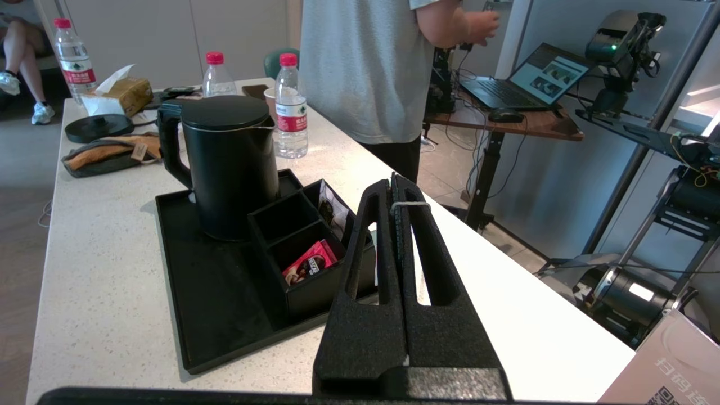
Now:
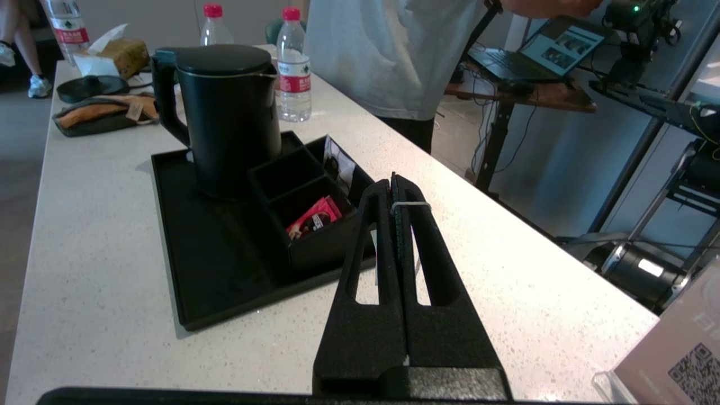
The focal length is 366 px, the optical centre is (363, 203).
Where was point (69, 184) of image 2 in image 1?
[77, 227]
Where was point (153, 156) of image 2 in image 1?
[157, 197]
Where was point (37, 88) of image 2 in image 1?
[41, 115]
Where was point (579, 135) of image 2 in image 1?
[570, 159]
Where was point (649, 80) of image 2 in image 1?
[634, 106]
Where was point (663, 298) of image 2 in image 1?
[654, 322]
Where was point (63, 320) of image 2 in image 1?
[73, 365]
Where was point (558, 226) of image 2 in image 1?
[553, 248]
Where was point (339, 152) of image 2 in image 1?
[333, 197]
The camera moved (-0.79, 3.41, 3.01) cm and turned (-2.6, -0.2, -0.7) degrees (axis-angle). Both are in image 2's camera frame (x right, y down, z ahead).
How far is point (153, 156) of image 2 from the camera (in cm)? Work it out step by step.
In image 1: (157, 197)
Lens distortion: small
Corrected for the turn = (157, 197) rotated by (2.6, 0.2, 0.7) degrees = (158, 178)
Parallax in y = 178 - 156 = 22 px
Pixels from centre = 178 - 203 = -25 px
Depth = (focal length * move down - pixels from centre * move ahead) / parallax = (366 * 3.41 - (-25) * 3.01) / 22 = (1248.06 - (-75.25)) / 22 = 1323.31 / 22 = 60.2 cm
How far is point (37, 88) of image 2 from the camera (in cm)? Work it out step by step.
In image 1: (41, 115)
Lens distortion: small
Corrected for the turn = (41, 115) rotated by (2.6, 0.2, 0.7) degrees = (41, 94)
Parallax in y = 94 - 88 = 6 px, too small to triangulate
Depth by eye ≈ 279.2 cm
